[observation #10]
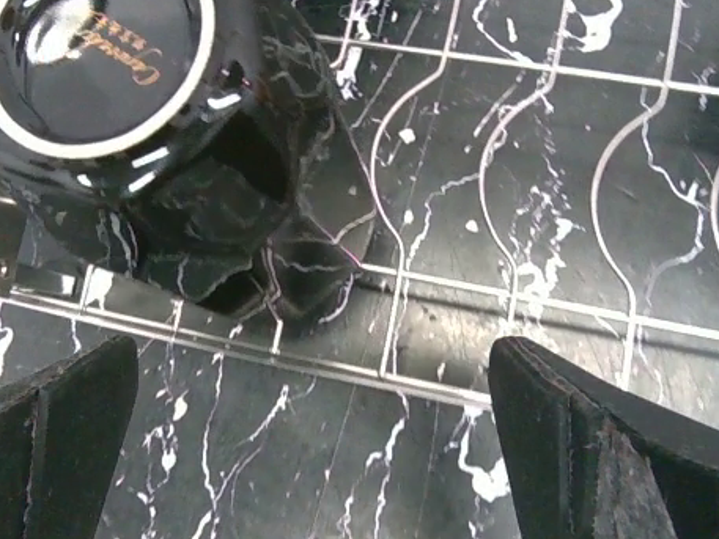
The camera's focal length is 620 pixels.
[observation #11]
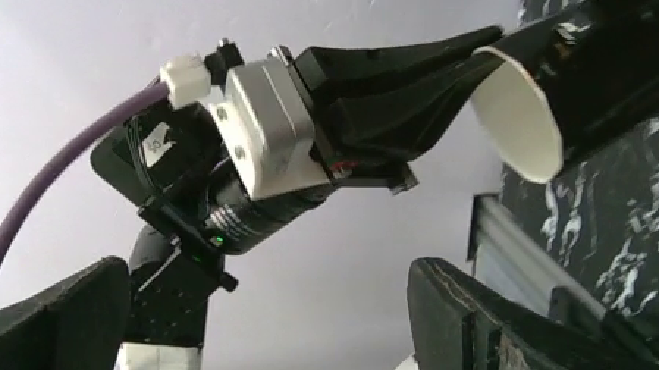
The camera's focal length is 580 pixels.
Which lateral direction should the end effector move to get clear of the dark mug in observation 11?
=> left
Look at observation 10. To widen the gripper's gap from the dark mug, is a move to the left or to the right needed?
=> right
